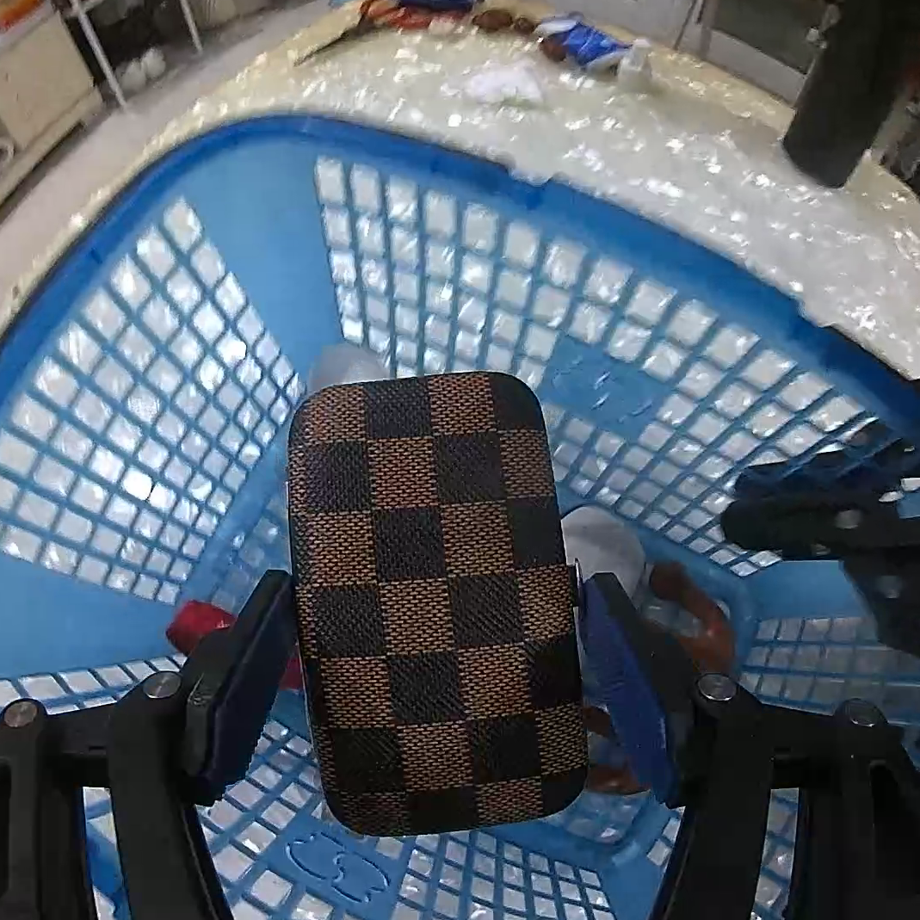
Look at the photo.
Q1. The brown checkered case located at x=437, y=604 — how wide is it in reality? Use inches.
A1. 2.4 in

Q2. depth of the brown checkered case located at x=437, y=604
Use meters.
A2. 0.109 m

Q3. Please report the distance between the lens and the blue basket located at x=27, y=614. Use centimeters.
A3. 11.5 cm

